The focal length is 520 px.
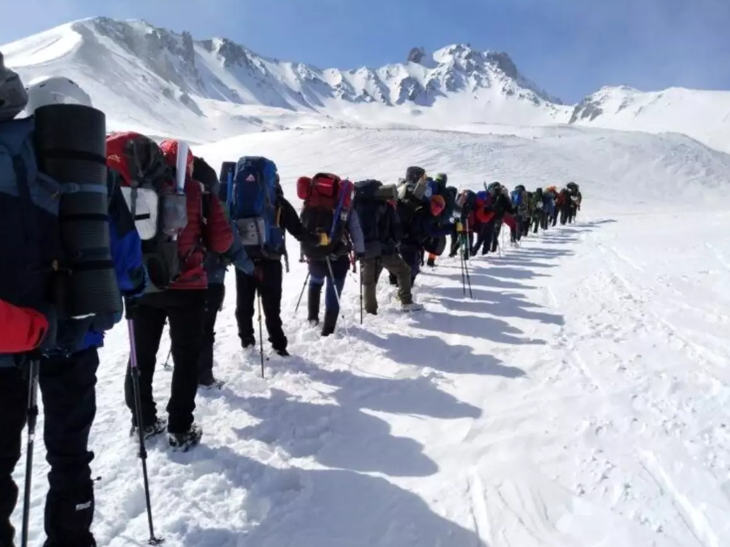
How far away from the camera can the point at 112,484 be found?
3.50m

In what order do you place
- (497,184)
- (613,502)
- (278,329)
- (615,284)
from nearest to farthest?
(613,502), (278,329), (615,284), (497,184)

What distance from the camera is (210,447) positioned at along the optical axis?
3982 millimetres

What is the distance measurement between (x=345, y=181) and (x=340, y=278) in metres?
1.33

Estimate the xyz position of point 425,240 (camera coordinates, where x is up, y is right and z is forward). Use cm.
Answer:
(58, 107, 901)

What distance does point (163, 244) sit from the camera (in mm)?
3500

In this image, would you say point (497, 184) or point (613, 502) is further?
point (497, 184)

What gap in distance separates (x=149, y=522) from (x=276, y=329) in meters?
3.24

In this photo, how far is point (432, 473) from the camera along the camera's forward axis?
3.77 meters

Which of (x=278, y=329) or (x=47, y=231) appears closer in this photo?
(x=47, y=231)

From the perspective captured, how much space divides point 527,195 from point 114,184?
18764 mm

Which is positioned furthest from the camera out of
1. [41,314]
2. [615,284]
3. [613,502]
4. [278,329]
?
[615,284]

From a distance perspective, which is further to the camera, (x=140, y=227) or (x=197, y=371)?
(x=197, y=371)

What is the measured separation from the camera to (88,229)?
231cm

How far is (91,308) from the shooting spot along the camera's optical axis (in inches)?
91.2

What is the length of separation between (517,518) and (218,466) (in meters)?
2.06

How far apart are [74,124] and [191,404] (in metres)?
2.40

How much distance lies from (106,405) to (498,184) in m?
13.2

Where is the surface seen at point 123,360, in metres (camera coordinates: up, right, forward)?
(-1.01, -2.83, 6.06)

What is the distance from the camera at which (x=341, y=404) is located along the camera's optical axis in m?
4.94

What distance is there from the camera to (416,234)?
342 inches

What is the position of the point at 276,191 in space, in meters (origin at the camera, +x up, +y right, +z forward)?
(0.93, -1.01, 5.90)

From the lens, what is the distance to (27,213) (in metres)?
2.12
